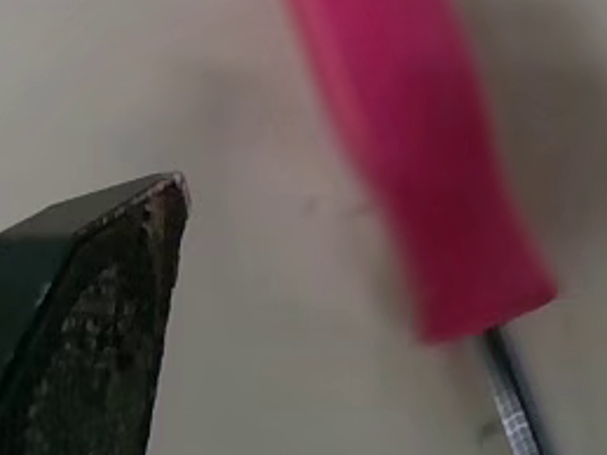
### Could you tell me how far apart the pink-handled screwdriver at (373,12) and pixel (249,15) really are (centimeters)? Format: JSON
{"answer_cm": 1.7}

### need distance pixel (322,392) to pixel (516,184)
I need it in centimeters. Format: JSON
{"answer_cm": 3.5}

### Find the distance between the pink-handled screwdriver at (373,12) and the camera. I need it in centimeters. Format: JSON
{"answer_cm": 11.1}

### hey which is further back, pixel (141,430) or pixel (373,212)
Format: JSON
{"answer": "pixel (373,212)"}

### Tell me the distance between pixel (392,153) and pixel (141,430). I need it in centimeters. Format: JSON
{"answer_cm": 4.2}

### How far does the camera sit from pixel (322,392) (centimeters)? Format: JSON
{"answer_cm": 11.1}

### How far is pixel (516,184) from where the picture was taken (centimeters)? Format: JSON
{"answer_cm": 11.5}

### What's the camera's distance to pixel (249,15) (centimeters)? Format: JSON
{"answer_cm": 11.8}

